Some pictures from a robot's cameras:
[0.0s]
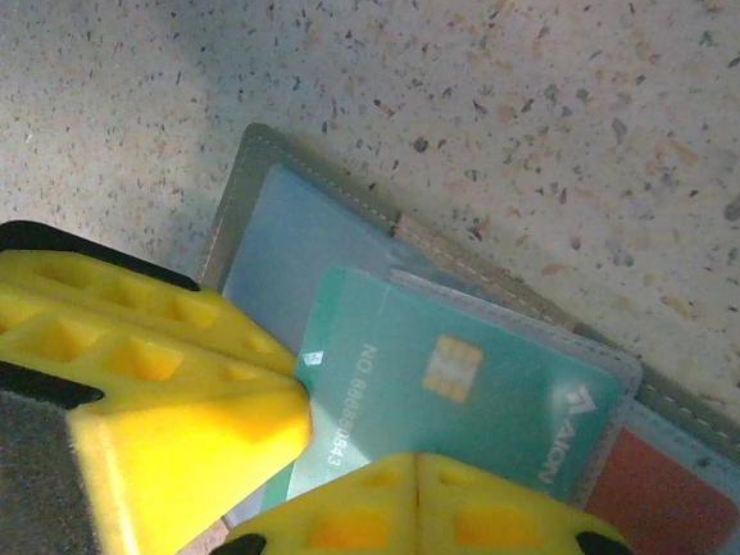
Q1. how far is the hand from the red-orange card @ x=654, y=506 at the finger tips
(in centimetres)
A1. 4.0 cm

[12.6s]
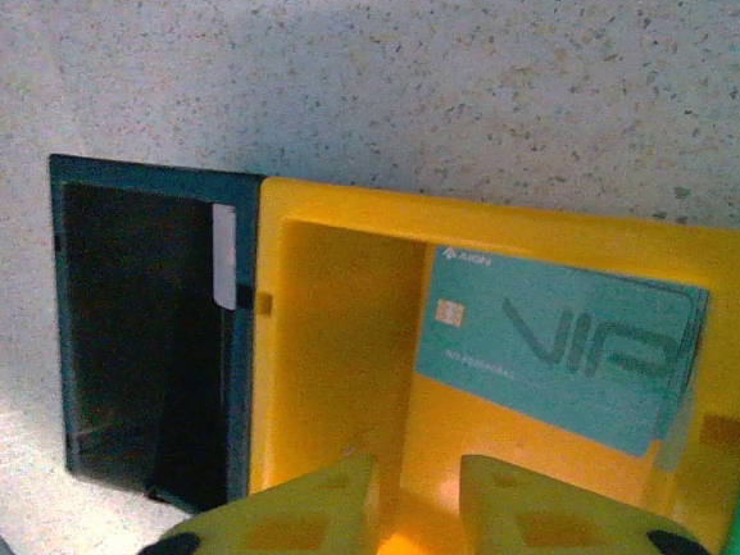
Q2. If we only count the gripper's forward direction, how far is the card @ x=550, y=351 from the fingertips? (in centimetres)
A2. 7.3 cm

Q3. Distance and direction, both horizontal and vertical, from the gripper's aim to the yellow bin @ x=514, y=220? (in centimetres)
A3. Right: 1.9 cm / up: 4.1 cm

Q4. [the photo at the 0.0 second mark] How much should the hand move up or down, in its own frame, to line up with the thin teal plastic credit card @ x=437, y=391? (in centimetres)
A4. Up: 1.8 cm

